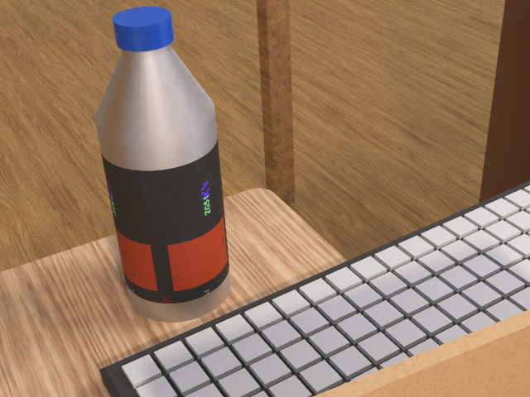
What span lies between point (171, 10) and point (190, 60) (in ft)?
1.953

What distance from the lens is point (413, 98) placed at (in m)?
2.475

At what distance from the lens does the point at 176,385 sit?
39.1cm

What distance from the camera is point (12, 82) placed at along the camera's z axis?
273.9 centimetres

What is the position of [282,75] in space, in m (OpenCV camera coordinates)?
(0.042, -0.290, 1.783)

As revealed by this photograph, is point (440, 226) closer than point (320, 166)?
Yes

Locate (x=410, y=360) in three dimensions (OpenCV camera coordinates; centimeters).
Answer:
(4.9, 5.5, 25.7)

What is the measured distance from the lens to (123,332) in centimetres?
45.0

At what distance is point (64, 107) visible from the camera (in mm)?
2538

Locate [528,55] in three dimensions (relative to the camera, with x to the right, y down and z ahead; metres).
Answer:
(0.378, -0.206, 1.083)

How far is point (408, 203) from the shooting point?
6.434ft

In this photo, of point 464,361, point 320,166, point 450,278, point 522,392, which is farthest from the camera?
point 320,166

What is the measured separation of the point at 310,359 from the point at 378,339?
4.0 cm

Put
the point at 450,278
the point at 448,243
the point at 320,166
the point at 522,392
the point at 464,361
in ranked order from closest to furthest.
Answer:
1. the point at 464,361
2. the point at 522,392
3. the point at 450,278
4. the point at 448,243
5. the point at 320,166

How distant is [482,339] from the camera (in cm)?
26.3

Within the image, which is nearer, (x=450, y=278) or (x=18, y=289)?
(x=450, y=278)

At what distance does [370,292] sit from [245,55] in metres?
2.486

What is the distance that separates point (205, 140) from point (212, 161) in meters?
0.016

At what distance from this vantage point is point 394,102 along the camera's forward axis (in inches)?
96.88

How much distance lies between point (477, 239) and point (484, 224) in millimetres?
19

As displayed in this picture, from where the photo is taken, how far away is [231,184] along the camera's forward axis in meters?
2.083

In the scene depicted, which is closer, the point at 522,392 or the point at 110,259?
the point at 522,392

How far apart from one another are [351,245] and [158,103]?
1.470 m
